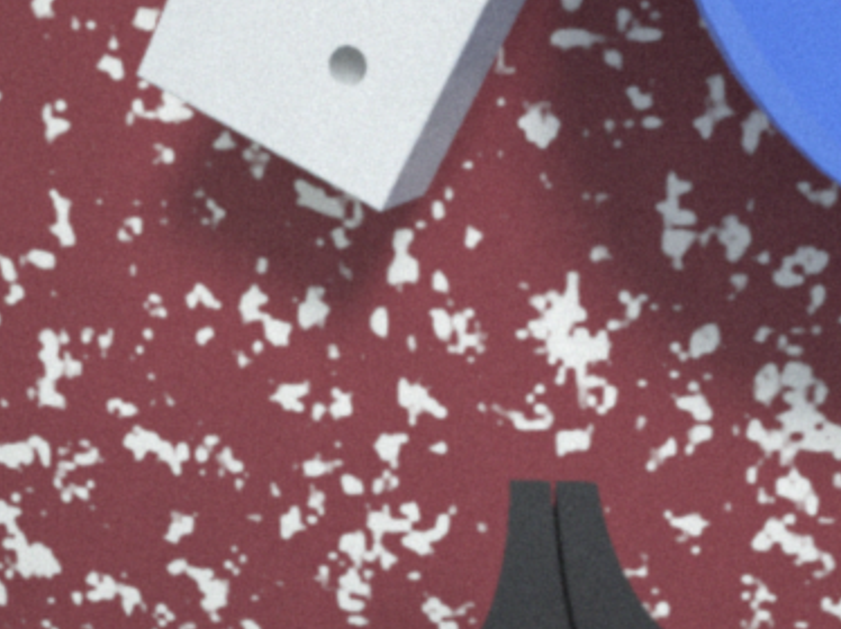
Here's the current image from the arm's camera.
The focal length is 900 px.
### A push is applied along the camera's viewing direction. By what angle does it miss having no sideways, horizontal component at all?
roughly 16°

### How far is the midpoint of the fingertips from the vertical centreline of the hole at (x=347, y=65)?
roughly 9 centimetres

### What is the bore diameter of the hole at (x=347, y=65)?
roughly 1 centimetre

